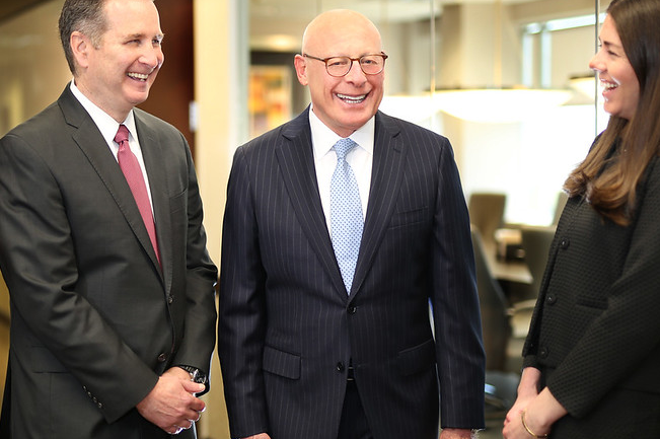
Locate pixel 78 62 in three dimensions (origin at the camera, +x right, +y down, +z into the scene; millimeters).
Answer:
(-574, -359, 2161)

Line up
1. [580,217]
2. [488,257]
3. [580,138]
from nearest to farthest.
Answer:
[580,217] < [580,138] < [488,257]

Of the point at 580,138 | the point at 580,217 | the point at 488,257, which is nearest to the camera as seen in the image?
the point at 580,217

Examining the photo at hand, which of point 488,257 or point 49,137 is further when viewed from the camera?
point 488,257

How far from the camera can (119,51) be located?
83.0 inches

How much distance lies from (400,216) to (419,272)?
5.9 inches

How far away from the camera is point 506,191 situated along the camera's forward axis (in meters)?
3.55

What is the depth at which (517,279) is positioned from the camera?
3.80 m

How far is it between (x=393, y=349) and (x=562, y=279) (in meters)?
0.42

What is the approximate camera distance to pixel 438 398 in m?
2.31

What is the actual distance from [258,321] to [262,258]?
152 mm

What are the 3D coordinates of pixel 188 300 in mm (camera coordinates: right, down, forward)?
(-345, 197, 2309)

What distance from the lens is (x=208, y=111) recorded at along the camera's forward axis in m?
5.08

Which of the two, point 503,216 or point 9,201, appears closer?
point 9,201

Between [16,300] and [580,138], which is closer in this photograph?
[16,300]

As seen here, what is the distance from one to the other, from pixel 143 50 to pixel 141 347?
26.2 inches

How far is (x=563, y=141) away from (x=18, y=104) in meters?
7.14

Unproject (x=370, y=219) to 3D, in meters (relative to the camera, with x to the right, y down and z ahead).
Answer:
(0.09, 0.00, 2.16)

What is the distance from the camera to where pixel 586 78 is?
309 centimetres

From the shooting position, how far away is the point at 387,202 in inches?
85.5

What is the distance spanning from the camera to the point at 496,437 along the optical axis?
4.16 metres

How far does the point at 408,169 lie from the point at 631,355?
65 cm

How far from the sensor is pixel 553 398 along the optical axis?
6.37ft
